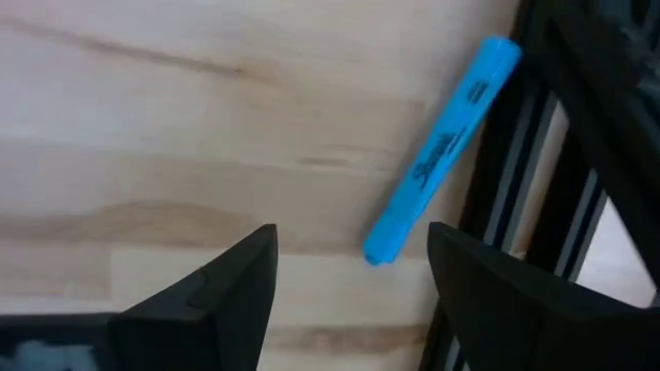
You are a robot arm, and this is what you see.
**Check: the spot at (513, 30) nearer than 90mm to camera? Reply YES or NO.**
NO.

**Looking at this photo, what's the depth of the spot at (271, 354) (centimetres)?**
Roughly 18.0cm from the viewpoint.

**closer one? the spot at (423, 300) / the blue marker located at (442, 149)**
The blue marker located at (442, 149), by the look of it.

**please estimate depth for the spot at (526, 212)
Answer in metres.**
Looks like 0.181m.

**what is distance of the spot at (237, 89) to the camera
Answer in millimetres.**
Looks like 139mm.

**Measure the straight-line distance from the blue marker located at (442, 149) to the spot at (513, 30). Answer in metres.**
Close to 0.065m.

